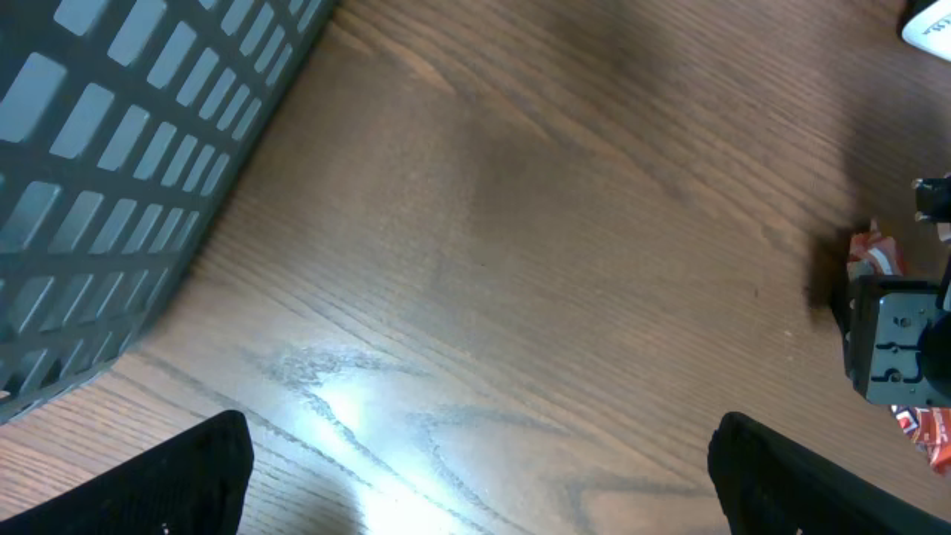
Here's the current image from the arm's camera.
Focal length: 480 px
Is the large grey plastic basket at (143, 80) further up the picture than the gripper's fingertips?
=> Yes.
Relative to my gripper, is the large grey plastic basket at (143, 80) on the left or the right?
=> Looks like left.
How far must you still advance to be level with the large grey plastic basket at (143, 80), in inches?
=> About 4.6 inches.
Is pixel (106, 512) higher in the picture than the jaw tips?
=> No.
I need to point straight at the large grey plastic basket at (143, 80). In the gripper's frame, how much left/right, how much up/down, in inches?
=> Go 4.9 inches to the left and 2.2 inches up.
